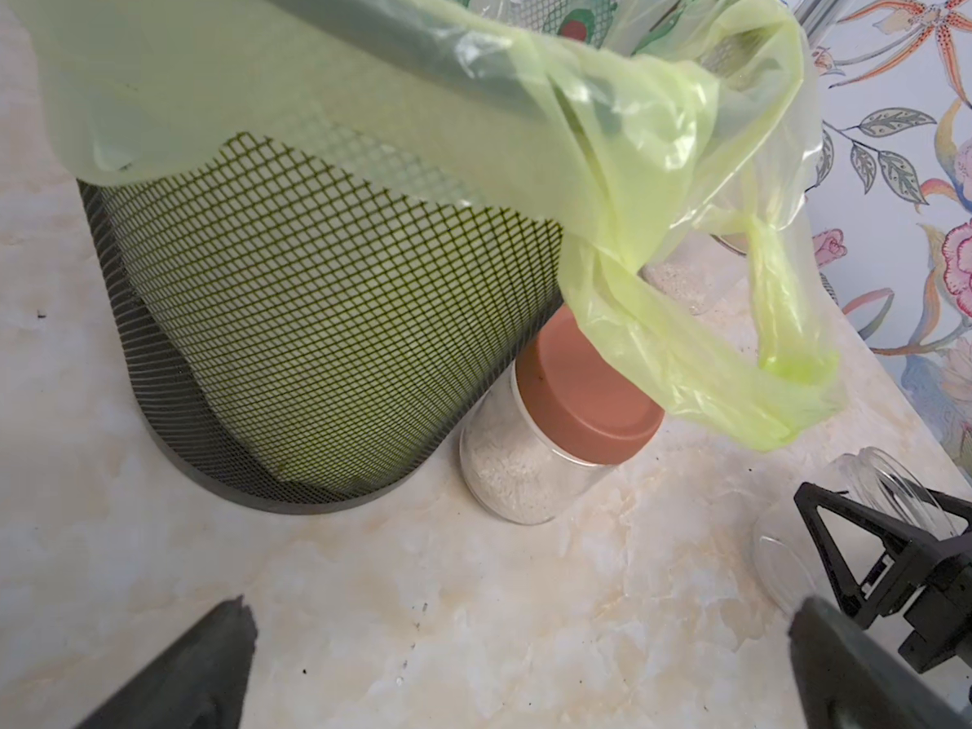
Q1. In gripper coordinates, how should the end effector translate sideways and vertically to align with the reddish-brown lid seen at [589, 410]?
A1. It's 3.2 centimeters to the right and 6.9 centimeters down in the gripper's frame.

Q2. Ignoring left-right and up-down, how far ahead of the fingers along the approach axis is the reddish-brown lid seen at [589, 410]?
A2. About 15.8 centimeters.

